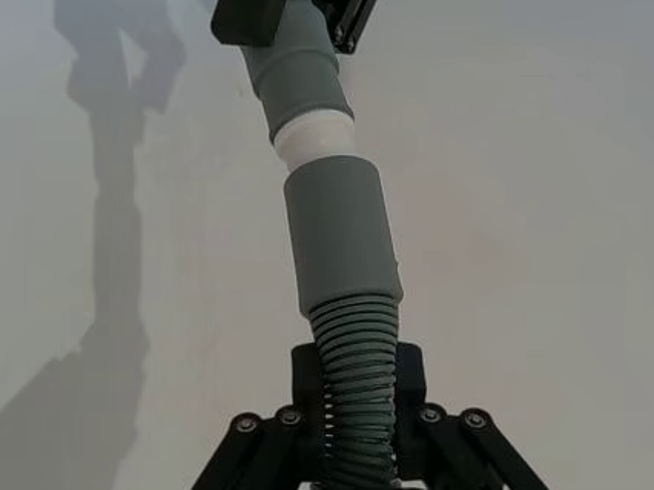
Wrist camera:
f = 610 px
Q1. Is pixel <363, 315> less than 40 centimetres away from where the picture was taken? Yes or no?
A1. yes

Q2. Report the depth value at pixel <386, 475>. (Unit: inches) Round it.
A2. Roughly 6 inches.

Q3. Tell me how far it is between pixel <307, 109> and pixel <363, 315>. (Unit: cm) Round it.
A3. Best guess: 7 centimetres.

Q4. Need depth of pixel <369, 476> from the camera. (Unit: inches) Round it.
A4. Around 6 inches.

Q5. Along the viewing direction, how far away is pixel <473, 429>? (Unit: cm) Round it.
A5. 15 centimetres or so.

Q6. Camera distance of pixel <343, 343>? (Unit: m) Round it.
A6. Depth: 0.16 metres.

